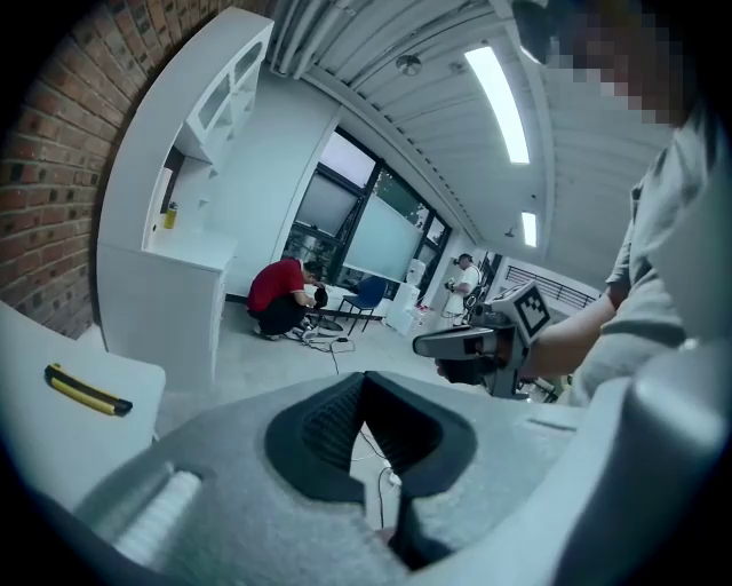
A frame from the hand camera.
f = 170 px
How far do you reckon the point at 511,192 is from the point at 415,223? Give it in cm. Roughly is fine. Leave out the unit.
184
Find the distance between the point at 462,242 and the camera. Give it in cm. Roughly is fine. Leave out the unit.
402
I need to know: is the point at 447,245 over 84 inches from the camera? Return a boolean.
true
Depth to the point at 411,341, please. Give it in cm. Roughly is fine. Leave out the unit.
282
